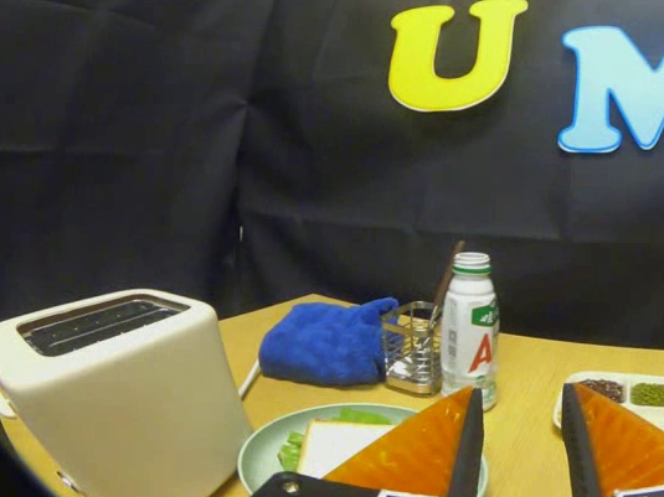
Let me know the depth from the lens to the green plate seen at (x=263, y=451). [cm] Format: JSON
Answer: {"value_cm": 31.2}
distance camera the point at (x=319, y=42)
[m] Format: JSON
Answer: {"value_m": 0.973}
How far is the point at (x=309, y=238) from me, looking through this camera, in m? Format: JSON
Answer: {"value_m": 1.011}
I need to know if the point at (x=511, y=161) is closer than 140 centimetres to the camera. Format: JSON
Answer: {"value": true}
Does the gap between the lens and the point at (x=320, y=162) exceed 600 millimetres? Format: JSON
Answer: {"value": true}
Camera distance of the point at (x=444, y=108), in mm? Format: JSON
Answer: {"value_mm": 752}
